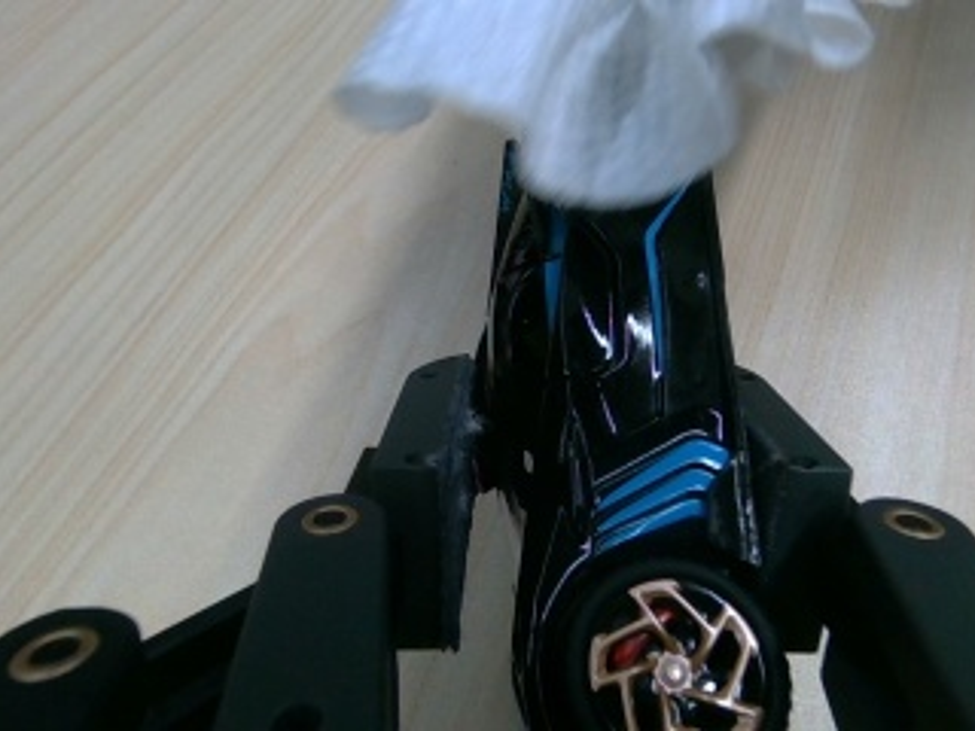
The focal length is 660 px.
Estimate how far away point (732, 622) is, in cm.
6.5
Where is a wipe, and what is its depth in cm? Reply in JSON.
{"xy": [607, 80], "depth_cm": 6.4}
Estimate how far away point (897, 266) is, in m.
0.161
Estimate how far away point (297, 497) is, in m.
0.142
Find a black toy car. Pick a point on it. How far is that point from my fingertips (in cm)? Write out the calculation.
Where the fingertips would meet: pixel (581, 403), depth ≈ 11.2 cm
Black toy car: pixel (613, 452), depth ≈ 7.4 cm
Forward = object depth − fingertip depth = 7.4 − 11.2 = -3.8 cm
Right of the fingertips ≈ 0.0 cm
Down from the fingertips ≈ 0.3 cm
Total distance = √(forward² + right² + down²) = √((-3.8)² + 0.0² + 0.3²) = 3.8 cm
